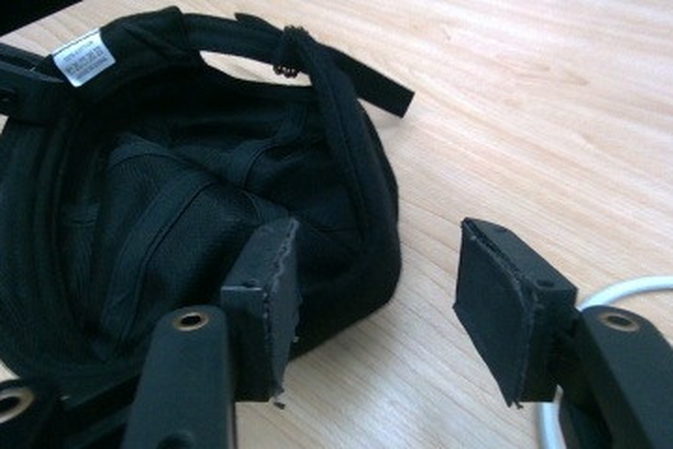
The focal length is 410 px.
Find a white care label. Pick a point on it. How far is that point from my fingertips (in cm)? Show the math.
Where the fingertips would meet: at (377, 247), depth ≈ 11.2 cm
White care label: at (83, 57), depth ≈ 19.9 cm
Ahead = object depth - fingertip depth = 19.9 - 11.2 = 8.7 cm
Right of the fingertips ≈ -13.8 cm
Down from the fingertips ≈ -8.9 cm
Distance = sqrt(ahead^2 + right^2 + down^2) = sqrt(8.7^2 + (-13.8)^2 + (-8.9)^2) = 18.6 cm
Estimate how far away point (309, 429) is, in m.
0.147
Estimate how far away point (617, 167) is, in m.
0.213
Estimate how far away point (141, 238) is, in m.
0.157
